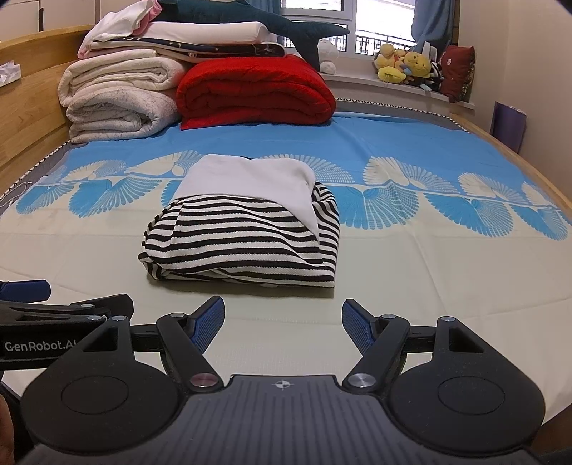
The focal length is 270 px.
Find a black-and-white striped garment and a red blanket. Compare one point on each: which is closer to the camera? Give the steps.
Black-and-white striped garment: pixel (203, 238), depth ≈ 32.9 cm
Red blanket: pixel (265, 89), depth ≈ 81.3 cm
Compare the depths: 32.9 < 81.3
Answer: black-and-white striped garment
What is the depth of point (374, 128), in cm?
92.4
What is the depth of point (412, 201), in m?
0.528
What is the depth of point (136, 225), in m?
0.457
